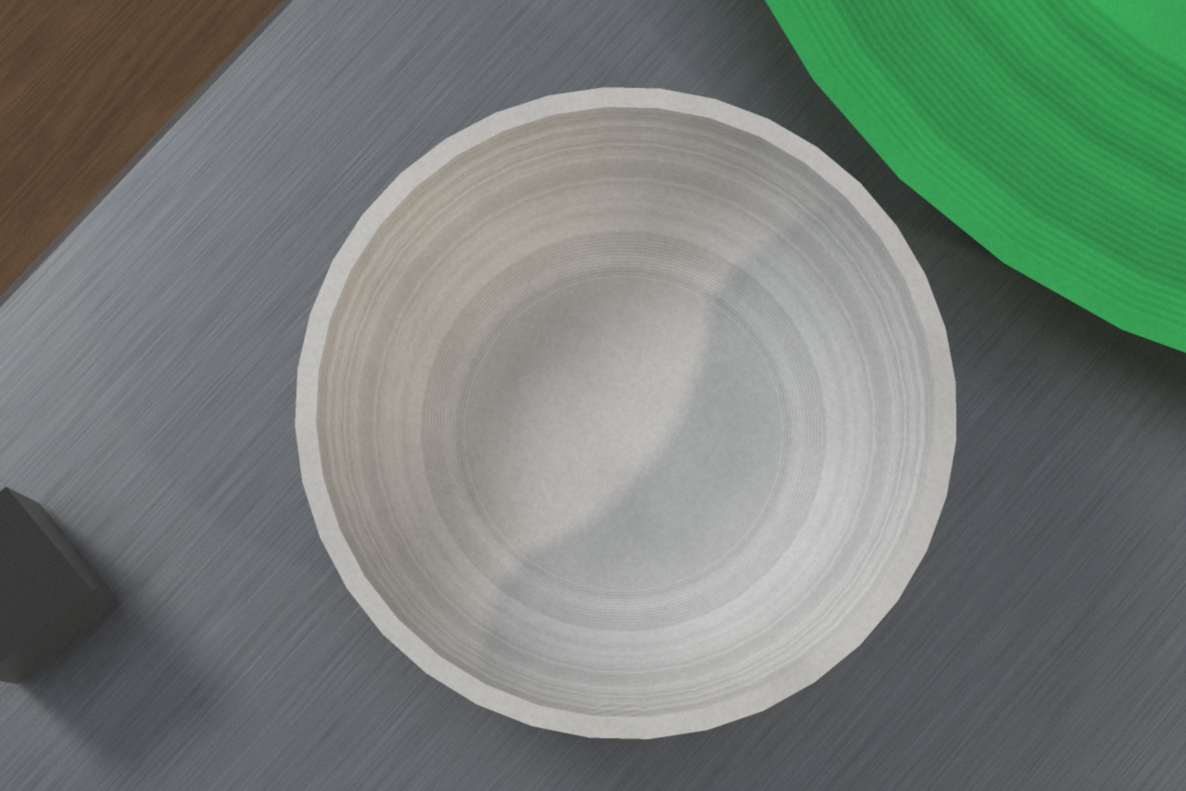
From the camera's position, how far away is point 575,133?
0.324 metres

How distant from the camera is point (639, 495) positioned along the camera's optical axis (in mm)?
334

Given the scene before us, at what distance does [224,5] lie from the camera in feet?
4.328

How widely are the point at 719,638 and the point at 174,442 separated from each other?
0.296ft

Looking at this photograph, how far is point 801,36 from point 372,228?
0.071m

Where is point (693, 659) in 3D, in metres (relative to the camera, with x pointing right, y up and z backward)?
(0.015, -0.039, -0.320)

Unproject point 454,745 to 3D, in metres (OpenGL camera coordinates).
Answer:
(-0.021, -0.053, -0.332)

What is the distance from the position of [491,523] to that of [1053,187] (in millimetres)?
99

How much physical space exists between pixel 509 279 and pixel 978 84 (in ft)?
0.256

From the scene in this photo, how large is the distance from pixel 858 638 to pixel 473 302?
0.261 ft

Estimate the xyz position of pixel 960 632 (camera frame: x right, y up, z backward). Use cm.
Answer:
(5.6, -3.6, -33.5)

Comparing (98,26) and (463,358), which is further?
(98,26)

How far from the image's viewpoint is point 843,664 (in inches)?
13.15

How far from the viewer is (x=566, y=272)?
339 mm

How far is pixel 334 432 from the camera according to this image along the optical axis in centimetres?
31.7

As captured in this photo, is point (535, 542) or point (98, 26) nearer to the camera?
point (535, 542)

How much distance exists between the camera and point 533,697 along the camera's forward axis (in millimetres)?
307

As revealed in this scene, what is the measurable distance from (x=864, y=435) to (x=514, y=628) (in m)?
0.060

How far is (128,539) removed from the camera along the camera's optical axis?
33.7 cm

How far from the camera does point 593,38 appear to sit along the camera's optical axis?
0.351m
